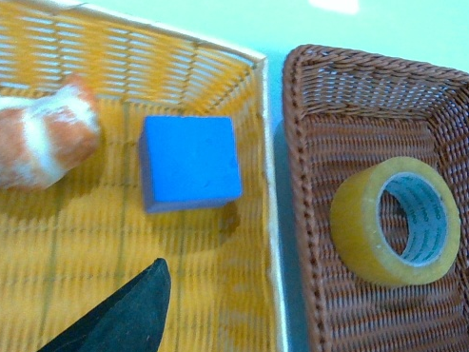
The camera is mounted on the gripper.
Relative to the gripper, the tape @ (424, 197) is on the right.
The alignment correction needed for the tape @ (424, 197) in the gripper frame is 4.9 inches right and 4.3 inches down.
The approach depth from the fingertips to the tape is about 9.0 inches.
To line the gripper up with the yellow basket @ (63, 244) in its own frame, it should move 6.4 inches left and 3.6 inches down.
